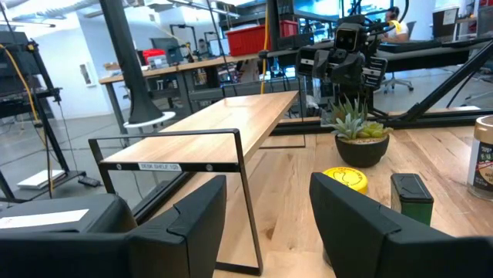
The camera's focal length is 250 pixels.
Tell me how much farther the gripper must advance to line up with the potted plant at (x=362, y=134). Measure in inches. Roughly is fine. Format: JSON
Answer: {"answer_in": 14}
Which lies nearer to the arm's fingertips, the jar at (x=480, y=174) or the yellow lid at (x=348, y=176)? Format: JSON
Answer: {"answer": "yellow lid"}
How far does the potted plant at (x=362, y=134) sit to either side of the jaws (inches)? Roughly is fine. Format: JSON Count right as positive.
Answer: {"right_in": 8}
